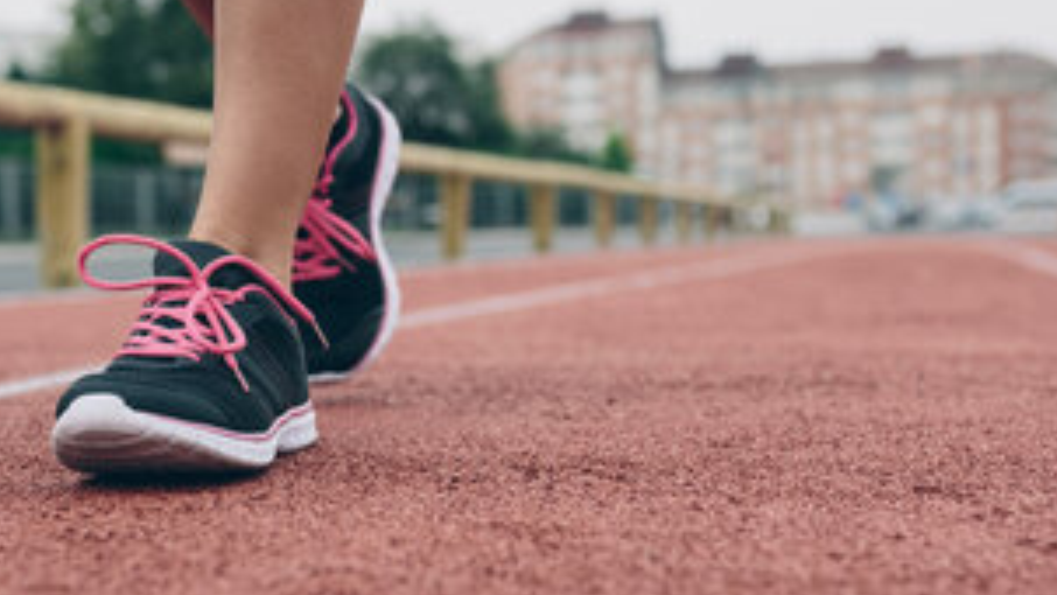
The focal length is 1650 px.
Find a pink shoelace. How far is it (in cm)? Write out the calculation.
Location: (190, 306)
Opposite edges: (82, 278), (320, 334)
Size in the image = √((320 − 82)² + (334 − 278)²) = 244 px
Actual size ≈ 12.9 cm
Depth = focal length × actual size / size in the image = 1650 × 12.9 / 244 = 87.2 cm
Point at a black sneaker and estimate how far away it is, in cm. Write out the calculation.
Location: (351, 239)
Opposite edges: (337, 379), (362, 92)
Size in the image = √((362 − 337)² + (379 − 92)²) = 288 px
Actual size ≈ 19.4 cm
Depth = focal length × actual size / size in the image = 1650 × 19.4 / 288 = 111.1 cm
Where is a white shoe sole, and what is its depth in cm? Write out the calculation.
Location: (376, 243)
Opposite edges: (358, 372), (386, 106)
Size in the image = √((386 − 358)² + (372 − 106)²) = 267 px
Actual size ≈ 19.0 cm
Depth = focal length × actual size / size in the image = 1650 × 19.0 / 267 = 117.4 cm
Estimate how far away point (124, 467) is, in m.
0.832
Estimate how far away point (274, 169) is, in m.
0.936
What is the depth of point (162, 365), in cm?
84.5
